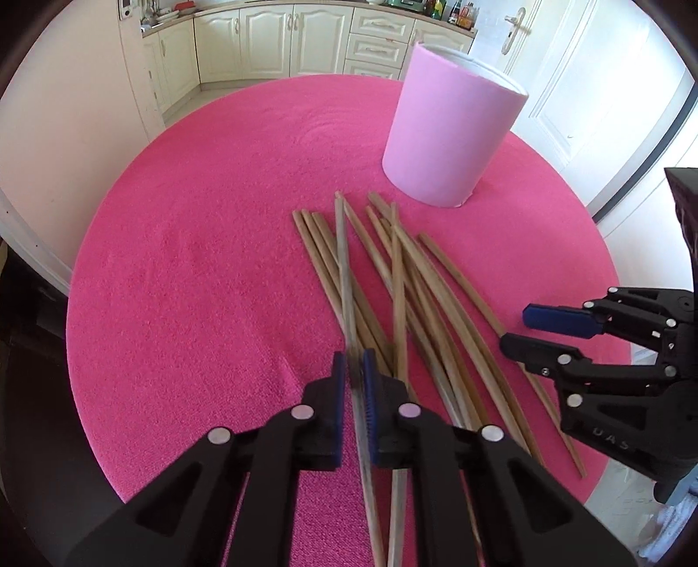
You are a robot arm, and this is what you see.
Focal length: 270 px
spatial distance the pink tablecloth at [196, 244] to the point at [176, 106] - 2204 mm
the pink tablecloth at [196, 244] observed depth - 156 mm
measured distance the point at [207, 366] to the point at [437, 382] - 127 mm
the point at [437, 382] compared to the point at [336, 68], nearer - the point at [437, 382]
